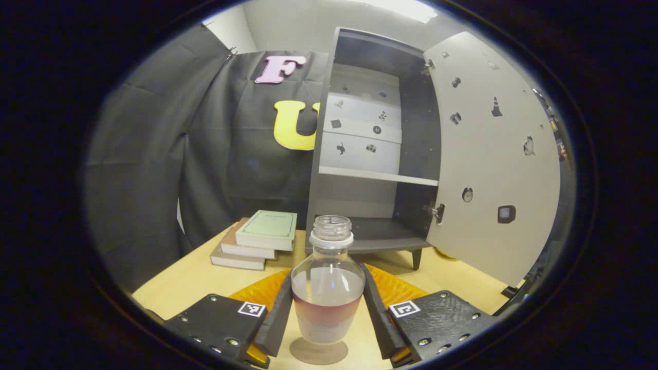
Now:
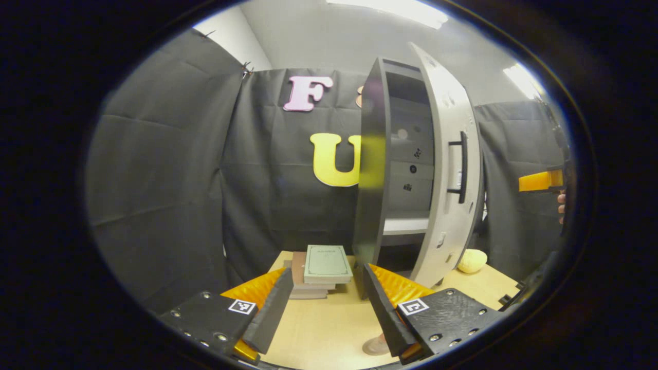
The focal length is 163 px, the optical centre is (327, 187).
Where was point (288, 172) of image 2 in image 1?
[248, 136]
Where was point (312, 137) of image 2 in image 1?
[277, 104]
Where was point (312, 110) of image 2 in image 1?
[282, 82]
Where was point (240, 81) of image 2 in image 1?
[223, 62]
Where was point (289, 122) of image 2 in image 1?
[258, 92]
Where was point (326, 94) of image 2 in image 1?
[298, 70]
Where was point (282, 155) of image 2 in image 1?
[245, 120]
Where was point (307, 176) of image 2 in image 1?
[266, 139]
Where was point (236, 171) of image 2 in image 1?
[201, 136]
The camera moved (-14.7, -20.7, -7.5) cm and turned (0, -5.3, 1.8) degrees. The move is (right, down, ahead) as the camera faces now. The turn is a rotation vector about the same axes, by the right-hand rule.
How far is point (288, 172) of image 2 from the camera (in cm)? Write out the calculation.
Match in image 1: (248, 136)
Lens distortion: too large to triangulate
Estimated depth ≈ 87.8 cm
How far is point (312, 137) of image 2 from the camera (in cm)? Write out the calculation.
Match in image 1: (277, 104)
Lens distortion: too large to triangulate
Estimated depth ≈ 89.5 cm
